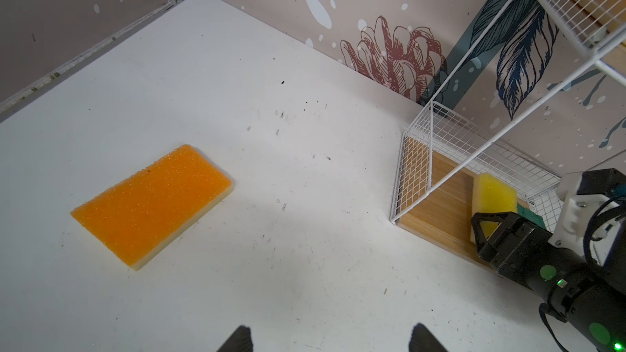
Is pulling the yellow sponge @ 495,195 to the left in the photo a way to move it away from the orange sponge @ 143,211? No
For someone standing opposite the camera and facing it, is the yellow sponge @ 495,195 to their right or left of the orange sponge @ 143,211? Left
